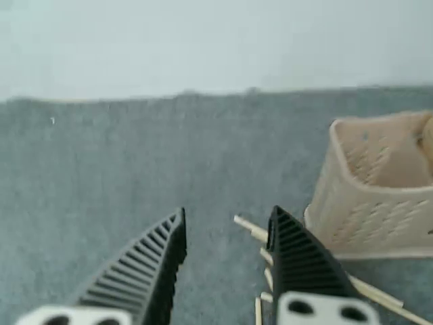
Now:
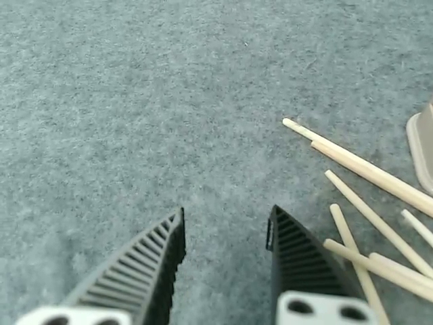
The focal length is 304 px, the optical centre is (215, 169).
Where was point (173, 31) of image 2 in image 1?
[158, 159]
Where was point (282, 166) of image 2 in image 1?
[236, 249]
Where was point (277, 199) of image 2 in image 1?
[235, 271]
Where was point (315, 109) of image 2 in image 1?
[251, 208]
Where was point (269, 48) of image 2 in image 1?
[221, 167]
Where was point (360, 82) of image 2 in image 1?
[276, 187]
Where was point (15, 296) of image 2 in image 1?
out of view
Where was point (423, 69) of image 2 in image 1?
[311, 175]
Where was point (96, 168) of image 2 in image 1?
hidden
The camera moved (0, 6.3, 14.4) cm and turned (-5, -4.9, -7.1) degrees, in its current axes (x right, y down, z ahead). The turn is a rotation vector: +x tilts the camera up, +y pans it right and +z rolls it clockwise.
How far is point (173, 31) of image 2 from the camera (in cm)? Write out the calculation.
In image 1: (158, 159)
Lens distortion: small
With the camera's turn undone = (158, 159) rotated by (5, 4.9, 7.1) degrees = (187, 127)
Disparity in y = 127 - 31 = 96 px
Pixels from centre = 127 - 169 = -42 px
Depth = (focal length * move down - pixels from centre * move ahead) / disparity = (304 * 6.3 - (-42) * 14.4) / 96 = (1915.2 - (-604.8)) / 96 = 2520 / 96 = 26.2 cm
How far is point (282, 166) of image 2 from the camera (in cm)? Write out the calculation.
In image 1: (236, 249)
Lens distortion: small
With the camera's turn undone = (236, 249) rotated by (5, 4.9, 7.1) degrees = (253, 225)
Disparity in y = 225 - 166 = 59 px
Pixels from centre = 225 - 169 = 56 px
Depth = (focal length * move down - pixels from centre * move ahead) / disparity = (304 * 6.3 - 56 * 14.4) / 59 = (1915.2 - 806.4) / 59 = 1108.8 / 59 = 18.8 cm
